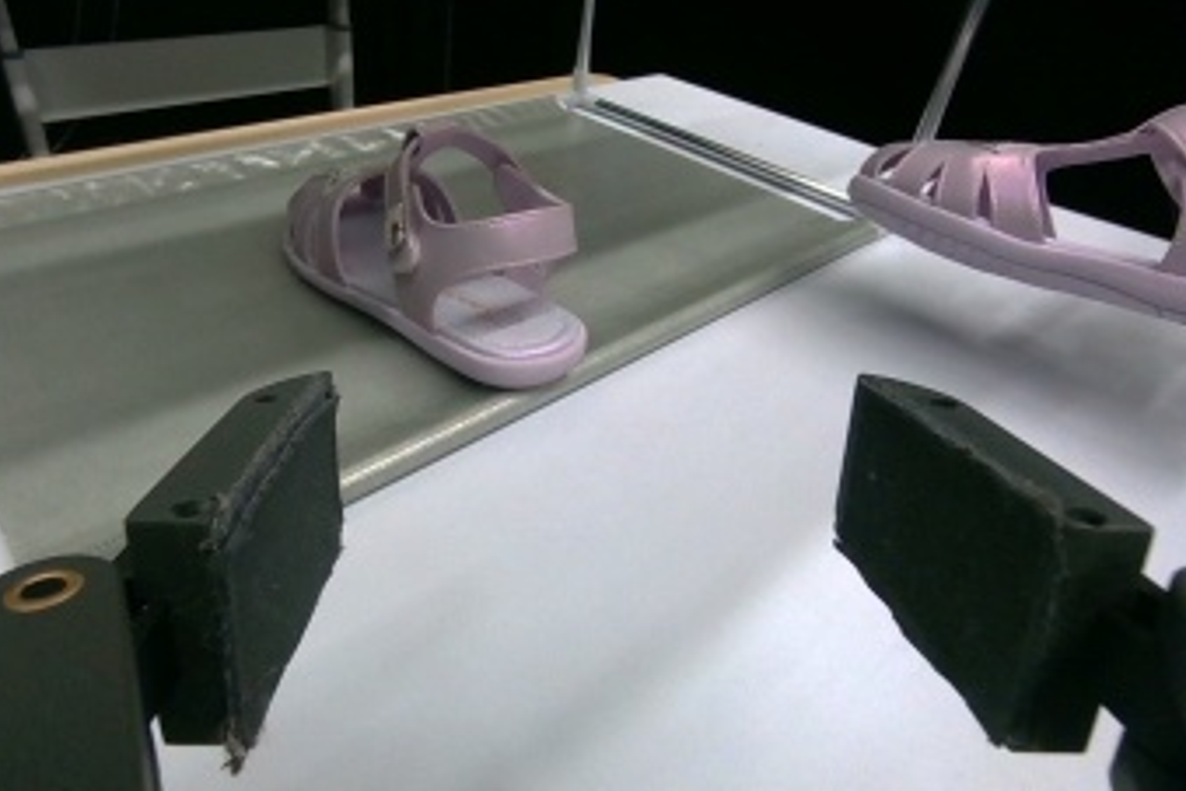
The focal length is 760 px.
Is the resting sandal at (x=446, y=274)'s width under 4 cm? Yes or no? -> No
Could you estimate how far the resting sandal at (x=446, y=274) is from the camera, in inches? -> 10.2 in.
